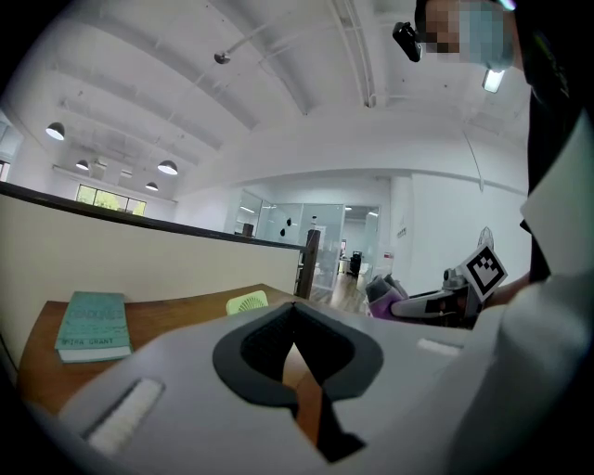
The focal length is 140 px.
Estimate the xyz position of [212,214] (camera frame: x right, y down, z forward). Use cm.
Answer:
(-225.0, -56.5, 347.4)

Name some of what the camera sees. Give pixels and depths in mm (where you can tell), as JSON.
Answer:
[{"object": "book", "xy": [94, 326]}, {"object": "fan", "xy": [248, 301], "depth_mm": 302}]

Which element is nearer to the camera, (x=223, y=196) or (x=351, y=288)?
(x=223, y=196)

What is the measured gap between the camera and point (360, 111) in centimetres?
187.8

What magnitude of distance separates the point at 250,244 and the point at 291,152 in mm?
2251

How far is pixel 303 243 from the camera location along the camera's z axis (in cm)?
417.4

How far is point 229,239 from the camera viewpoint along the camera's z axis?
654 millimetres

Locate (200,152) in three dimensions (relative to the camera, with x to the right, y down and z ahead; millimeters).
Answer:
(-3093, -2717, 3667)

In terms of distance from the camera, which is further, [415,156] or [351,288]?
[351,288]

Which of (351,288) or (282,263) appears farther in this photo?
(351,288)

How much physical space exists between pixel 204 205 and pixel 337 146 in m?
3.901

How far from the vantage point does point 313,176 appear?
223.7 centimetres

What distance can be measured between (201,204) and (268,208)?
2.230m

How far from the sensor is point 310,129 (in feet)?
7.500

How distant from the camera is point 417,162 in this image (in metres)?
1.376

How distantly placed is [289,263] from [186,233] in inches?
34.02

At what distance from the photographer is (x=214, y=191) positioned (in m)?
3.612

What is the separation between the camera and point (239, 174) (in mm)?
2982
